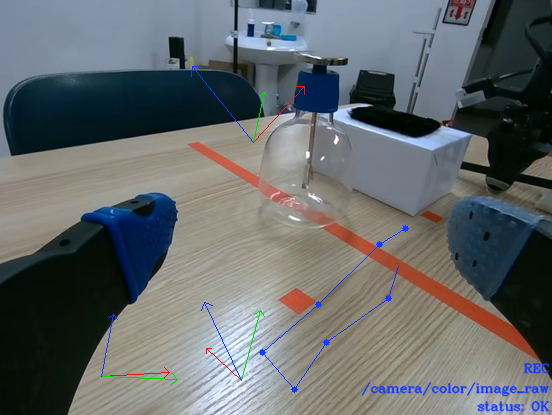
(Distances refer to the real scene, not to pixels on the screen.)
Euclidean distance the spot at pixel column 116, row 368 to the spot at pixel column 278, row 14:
2.41 m
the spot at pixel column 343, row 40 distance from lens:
2.26 m
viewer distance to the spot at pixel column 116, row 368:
0.19 m
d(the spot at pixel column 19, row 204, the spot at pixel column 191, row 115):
0.34 m
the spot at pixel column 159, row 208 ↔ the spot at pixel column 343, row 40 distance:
2.50 m
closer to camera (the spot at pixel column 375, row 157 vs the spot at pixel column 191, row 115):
the spot at pixel column 375, row 157
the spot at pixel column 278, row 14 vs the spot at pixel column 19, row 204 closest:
the spot at pixel column 19, row 204
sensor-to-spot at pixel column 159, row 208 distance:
0.10 m
